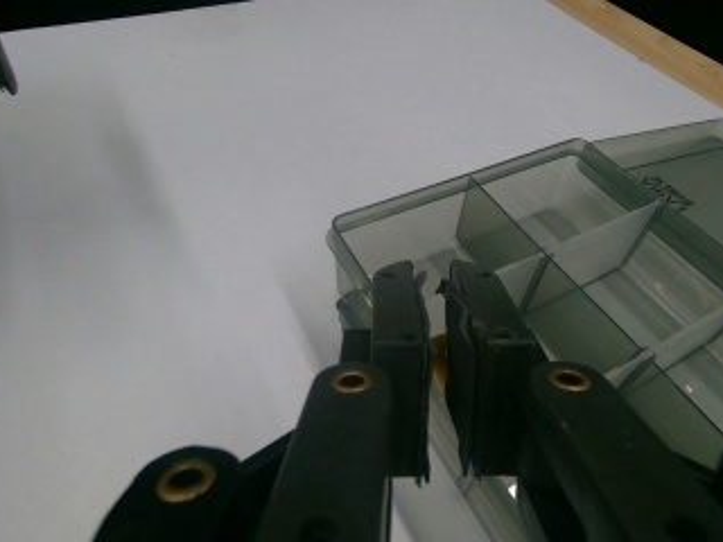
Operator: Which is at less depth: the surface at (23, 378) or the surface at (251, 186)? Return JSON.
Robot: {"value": "surface at (23, 378)"}
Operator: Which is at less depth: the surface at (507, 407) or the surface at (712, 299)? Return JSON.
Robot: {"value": "surface at (507, 407)"}
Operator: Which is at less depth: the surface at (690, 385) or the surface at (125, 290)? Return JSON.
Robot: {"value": "surface at (690, 385)"}
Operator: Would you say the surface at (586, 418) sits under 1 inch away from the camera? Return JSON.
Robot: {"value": false}
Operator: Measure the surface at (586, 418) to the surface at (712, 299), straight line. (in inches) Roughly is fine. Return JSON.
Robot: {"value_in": 7}
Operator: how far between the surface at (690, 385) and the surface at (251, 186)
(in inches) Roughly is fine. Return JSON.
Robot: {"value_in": 9}
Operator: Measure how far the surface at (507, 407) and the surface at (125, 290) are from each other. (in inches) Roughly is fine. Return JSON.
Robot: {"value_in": 7}
